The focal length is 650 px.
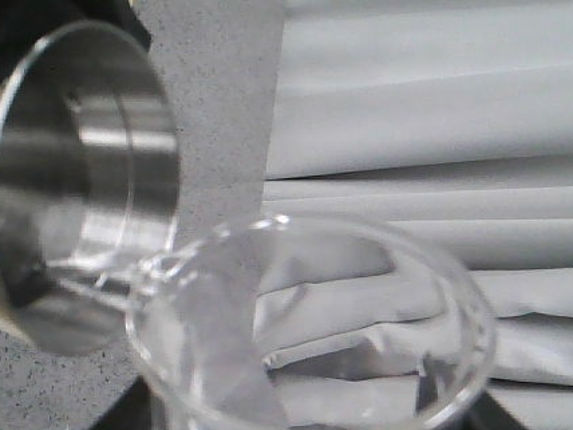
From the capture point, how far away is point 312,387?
144mm

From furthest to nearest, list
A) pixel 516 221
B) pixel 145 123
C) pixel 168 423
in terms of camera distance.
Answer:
1. pixel 516 221
2. pixel 145 123
3. pixel 168 423

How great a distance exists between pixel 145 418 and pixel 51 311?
2.4 cm

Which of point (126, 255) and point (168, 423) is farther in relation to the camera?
point (126, 255)

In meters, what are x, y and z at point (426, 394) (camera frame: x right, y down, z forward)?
(0.021, 0.027, 0.098)

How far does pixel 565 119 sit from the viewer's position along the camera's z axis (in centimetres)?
58.4

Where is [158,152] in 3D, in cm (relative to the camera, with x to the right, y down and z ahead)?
(-2.3, -1.1, 11.8)

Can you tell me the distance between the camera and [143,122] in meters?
0.115

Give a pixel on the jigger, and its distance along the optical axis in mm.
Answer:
[36,193], 106 mm

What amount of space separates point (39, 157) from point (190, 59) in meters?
0.431

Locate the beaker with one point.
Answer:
(312,369)

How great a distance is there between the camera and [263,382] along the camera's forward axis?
137 mm

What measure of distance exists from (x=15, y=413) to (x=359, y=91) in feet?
1.484

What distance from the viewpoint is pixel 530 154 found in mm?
605

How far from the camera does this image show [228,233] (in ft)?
0.391

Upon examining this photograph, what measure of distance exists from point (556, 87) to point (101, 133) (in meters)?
0.563

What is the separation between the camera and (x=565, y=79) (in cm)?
59.4

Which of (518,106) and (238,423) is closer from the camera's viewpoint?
(238,423)

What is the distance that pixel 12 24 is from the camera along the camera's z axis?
0.428 feet
